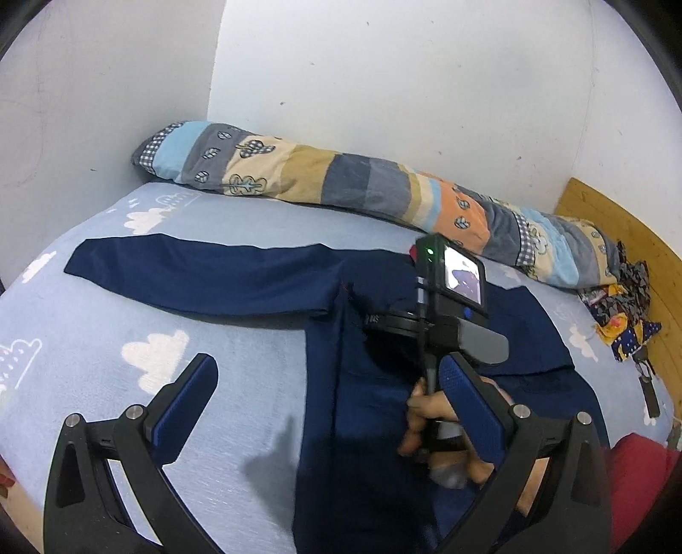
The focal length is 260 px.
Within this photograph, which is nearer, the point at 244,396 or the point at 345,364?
the point at 244,396

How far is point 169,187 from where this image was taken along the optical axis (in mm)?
631

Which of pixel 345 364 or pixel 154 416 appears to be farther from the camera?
pixel 345 364

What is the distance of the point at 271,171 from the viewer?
0.617 metres

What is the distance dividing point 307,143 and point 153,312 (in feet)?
3.208

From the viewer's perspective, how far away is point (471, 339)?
5.90 inches

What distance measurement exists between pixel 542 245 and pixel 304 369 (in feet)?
2.574

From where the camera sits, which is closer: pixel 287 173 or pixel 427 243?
pixel 427 243

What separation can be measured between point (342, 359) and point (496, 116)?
1243mm

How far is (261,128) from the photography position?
99.7cm

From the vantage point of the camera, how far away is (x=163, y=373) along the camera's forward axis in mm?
232

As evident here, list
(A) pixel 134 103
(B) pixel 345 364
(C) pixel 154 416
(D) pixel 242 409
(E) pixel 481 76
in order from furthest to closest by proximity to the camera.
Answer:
(E) pixel 481 76, (A) pixel 134 103, (B) pixel 345 364, (D) pixel 242 409, (C) pixel 154 416

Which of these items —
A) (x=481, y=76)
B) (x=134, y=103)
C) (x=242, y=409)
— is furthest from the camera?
(x=481, y=76)

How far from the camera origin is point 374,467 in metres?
0.190

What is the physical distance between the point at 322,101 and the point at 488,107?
0.746m

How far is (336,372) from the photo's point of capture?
0.819ft

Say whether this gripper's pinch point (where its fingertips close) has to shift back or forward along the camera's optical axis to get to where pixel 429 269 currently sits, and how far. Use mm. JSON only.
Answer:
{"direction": "forward", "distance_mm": 61}

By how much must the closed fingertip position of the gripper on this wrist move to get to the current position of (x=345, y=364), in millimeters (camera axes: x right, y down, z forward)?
(19, 64, 156)

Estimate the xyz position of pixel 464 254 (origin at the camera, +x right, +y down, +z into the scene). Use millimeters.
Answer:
(120, -20, 210)

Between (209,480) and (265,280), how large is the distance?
290 millimetres

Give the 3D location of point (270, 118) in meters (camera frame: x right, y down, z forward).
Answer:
(-0.254, -0.688, 0.970)

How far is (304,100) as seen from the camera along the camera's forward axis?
3.006ft

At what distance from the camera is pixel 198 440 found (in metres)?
0.187

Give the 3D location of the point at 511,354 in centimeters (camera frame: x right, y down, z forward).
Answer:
(29.8, 12.6, 33.8)

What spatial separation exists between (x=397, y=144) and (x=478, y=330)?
3.483 feet

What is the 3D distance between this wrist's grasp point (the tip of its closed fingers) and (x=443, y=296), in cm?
9.9

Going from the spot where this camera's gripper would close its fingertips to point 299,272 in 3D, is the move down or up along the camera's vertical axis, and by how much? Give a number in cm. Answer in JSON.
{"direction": "up", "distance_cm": 4.3}
